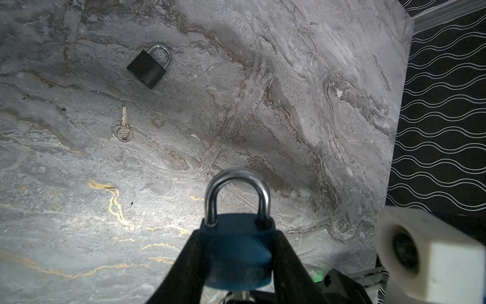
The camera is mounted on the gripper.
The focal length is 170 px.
The true width of the dark blue padlock at <237, 235> is 36 millimeters.
In the real world, the longest dimension of the black padlock at <147, 70> is about 51 millimeters.
Looking through the camera, the black padlock at <147, 70> is about 201 millimeters away.
The vector from the dark blue padlock at <237, 235> to the silver shackle at <242, 174> has a length of 27 millimeters.
